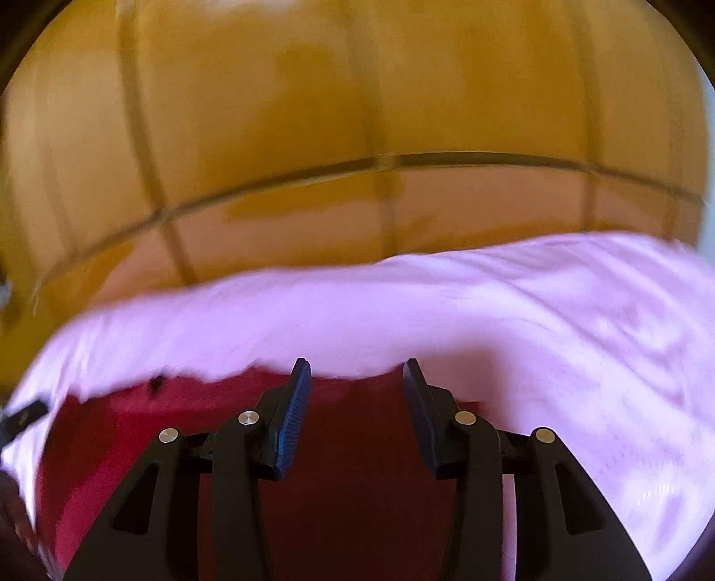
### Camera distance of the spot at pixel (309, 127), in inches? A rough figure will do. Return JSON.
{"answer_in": 13}

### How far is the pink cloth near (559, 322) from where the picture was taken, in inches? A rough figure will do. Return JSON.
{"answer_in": 9}

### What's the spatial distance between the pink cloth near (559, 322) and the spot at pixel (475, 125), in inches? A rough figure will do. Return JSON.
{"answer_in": 12}

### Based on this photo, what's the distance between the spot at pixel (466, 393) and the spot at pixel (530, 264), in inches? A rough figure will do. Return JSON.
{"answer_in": 9}

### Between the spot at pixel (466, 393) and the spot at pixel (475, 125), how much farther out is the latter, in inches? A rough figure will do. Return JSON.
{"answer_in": 5}

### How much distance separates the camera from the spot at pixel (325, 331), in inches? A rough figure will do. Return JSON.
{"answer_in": 11}

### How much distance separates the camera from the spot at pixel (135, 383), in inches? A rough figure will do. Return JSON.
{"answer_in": 9}

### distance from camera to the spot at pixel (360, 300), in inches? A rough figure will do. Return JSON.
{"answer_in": 12}

